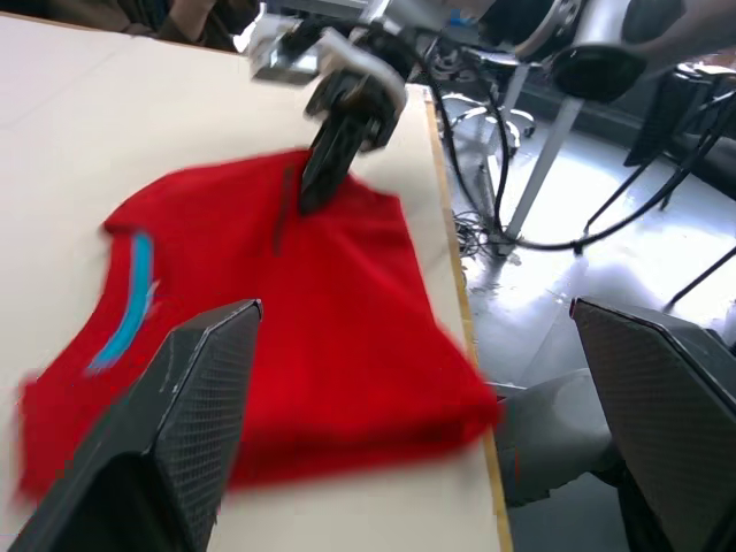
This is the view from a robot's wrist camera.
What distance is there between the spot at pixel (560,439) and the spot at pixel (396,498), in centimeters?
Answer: My estimate is 24.1 cm.
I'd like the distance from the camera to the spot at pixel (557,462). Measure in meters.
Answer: About 0.377 m from the camera.
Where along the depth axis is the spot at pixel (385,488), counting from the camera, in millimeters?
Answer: 195 mm from the camera.
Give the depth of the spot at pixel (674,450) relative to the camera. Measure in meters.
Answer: The camera is 0.068 m from the spot at pixel (674,450).
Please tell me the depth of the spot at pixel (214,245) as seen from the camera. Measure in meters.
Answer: The depth is 0.260 m.
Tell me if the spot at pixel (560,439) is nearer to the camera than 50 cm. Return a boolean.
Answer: true
